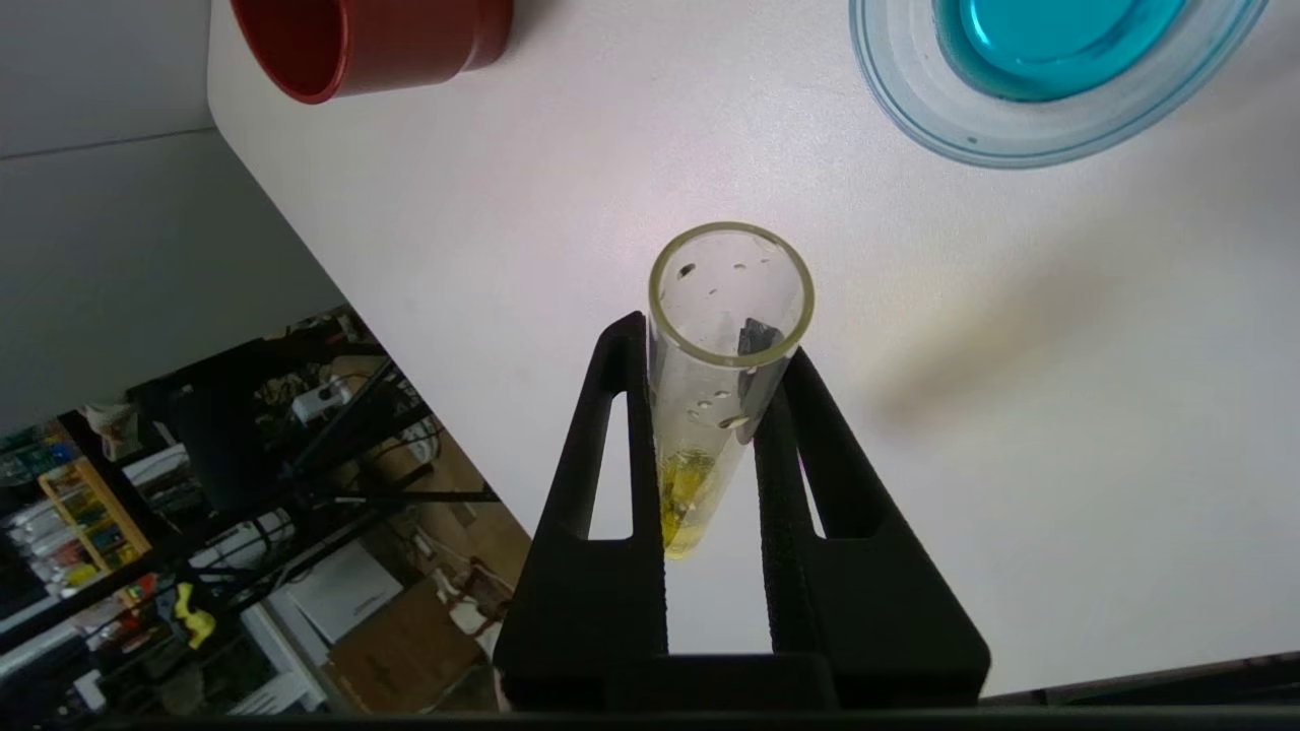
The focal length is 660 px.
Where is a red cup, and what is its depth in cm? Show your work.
Pixel: (412, 39)
Edges: (252, 51), (503, 51)
Span in pixels = 503 - 252 = 251 px
True span: about 10.4 cm
Depth = focal length * true span / span in pixels = 660 * 10.4 / 251 = 27.3 cm
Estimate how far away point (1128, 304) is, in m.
0.202
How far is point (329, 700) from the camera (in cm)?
234.7
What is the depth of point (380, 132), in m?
0.395
